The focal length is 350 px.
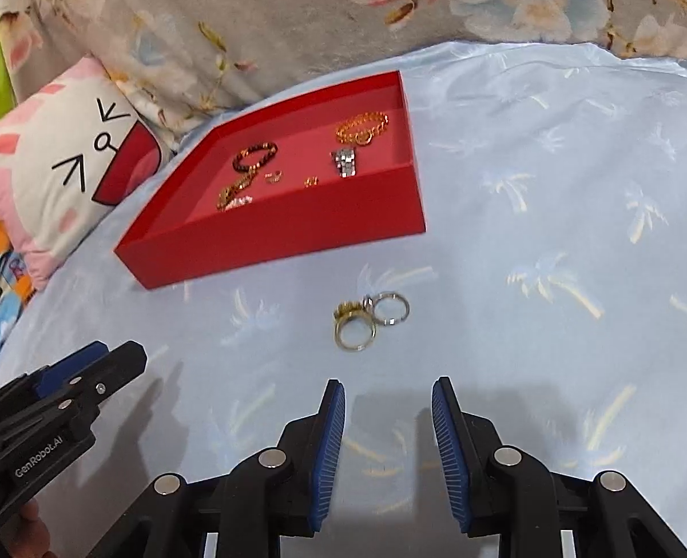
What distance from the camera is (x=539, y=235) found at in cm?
18.4

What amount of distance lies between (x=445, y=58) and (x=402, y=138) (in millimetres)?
202

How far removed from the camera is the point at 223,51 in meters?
0.47

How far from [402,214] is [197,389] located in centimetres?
15.7

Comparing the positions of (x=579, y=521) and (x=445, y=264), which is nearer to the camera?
(x=579, y=521)

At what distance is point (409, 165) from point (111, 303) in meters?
0.29

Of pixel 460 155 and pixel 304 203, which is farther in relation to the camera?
pixel 460 155

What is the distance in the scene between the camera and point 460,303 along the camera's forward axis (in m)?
0.17

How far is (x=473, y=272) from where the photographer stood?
0.593 feet

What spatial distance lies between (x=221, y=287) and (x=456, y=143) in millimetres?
227

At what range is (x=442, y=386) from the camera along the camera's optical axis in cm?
10.7

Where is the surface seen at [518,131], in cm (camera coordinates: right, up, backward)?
(15.1, 13.6, -26.9)

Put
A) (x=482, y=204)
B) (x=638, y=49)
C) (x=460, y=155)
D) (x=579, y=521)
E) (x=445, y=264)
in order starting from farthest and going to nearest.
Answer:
(x=638, y=49), (x=460, y=155), (x=482, y=204), (x=445, y=264), (x=579, y=521)

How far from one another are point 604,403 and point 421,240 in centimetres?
13.8

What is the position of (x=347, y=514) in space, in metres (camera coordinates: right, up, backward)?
(-0.001, -0.091, -0.115)

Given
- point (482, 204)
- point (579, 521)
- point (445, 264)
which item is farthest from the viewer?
point (482, 204)

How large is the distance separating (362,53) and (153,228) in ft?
1.27

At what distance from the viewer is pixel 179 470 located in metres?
0.15

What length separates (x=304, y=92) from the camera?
1.573 ft

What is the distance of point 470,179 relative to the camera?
242 millimetres

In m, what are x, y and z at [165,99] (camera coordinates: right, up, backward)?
(-0.354, 0.350, -0.562)

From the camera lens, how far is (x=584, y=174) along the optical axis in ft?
0.67

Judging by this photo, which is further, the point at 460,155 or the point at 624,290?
the point at 460,155
